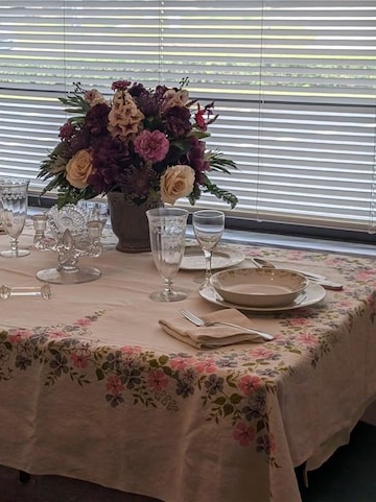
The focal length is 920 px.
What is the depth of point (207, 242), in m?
1.876
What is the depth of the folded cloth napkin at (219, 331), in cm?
158.5
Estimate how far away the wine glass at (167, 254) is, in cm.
179.1
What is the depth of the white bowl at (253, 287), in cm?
183.1
